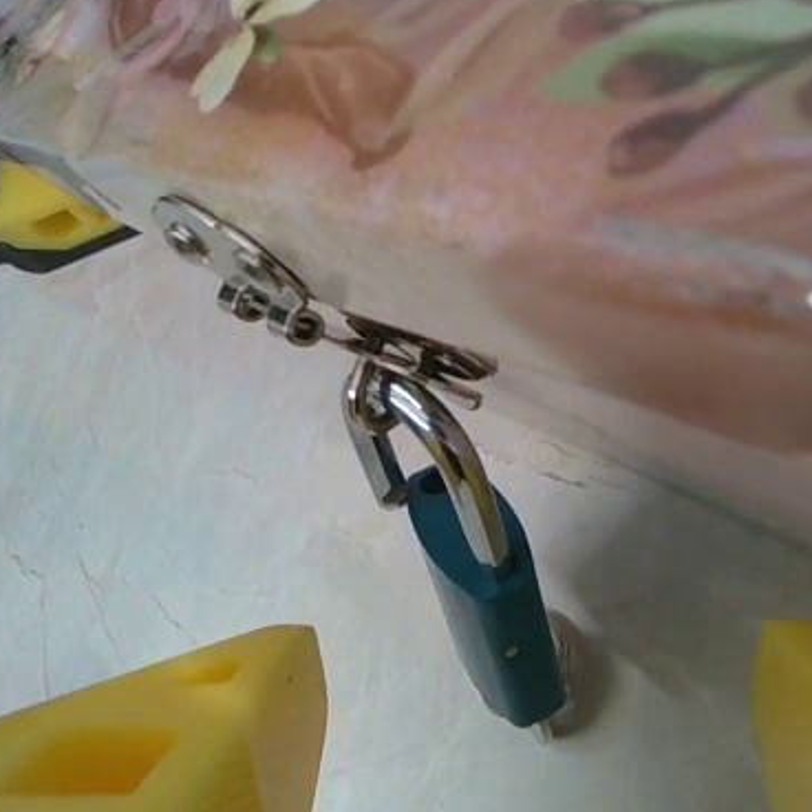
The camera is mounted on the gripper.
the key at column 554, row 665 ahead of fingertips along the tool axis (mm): 14
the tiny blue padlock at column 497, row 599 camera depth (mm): 101
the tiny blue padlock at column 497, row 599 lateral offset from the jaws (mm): left: 4
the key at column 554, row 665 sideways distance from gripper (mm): right: 3
